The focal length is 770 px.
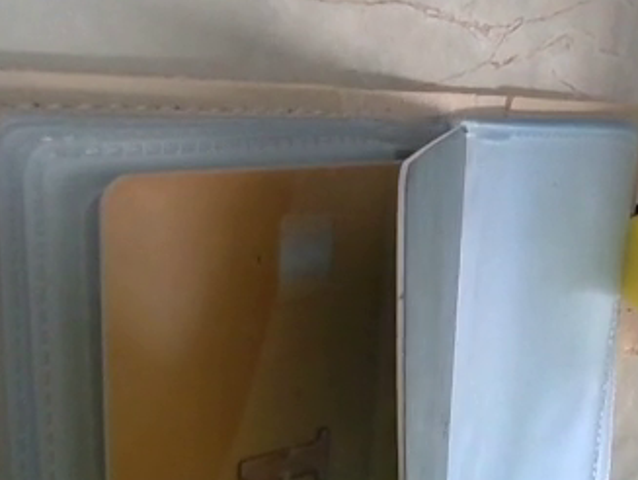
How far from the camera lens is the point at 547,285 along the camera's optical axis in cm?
14.1

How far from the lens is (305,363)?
0.109 metres

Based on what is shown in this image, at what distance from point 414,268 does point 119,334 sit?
45 millimetres

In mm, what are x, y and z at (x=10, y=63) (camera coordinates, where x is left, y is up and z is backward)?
(30, 17, -78)

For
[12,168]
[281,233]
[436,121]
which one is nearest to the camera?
[12,168]

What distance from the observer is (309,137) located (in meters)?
0.105

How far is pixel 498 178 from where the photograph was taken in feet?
0.413

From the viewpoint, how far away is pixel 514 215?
0.428 ft

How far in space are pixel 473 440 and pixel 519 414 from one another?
0.048 feet

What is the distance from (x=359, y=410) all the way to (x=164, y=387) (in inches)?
1.44

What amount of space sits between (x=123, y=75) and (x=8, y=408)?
38 mm

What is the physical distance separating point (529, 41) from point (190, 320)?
3.20 inches

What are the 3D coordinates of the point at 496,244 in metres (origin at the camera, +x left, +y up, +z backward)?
(-0.030, -0.001, -0.128)

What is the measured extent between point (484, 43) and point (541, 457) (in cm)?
8.2

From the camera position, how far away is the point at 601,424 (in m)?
0.165

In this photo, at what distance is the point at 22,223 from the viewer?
82mm

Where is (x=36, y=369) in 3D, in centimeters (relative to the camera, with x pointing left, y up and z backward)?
(3.0, -1.4, -8.6)

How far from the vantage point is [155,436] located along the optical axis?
0.310 ft

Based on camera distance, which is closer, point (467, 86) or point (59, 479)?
point (59, 479)

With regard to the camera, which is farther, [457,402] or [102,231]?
[457,402]

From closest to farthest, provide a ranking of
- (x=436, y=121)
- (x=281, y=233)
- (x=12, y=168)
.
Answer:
(x=12, y=168) → (x=281, y=233) → (x=436, y=121)

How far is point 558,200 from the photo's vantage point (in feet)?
0.457
